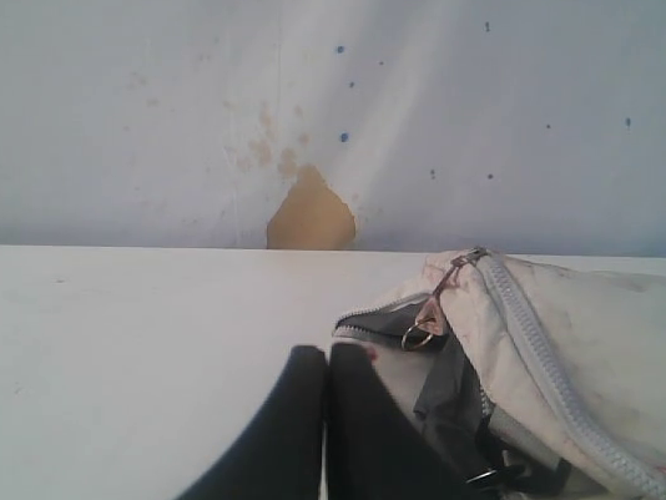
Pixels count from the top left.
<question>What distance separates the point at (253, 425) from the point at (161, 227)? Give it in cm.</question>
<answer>71.7 cm.</answer>
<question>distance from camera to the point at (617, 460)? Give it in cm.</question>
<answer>27.9 cm.</answer>
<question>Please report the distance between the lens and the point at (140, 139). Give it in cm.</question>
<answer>72.2 cm.</answer>
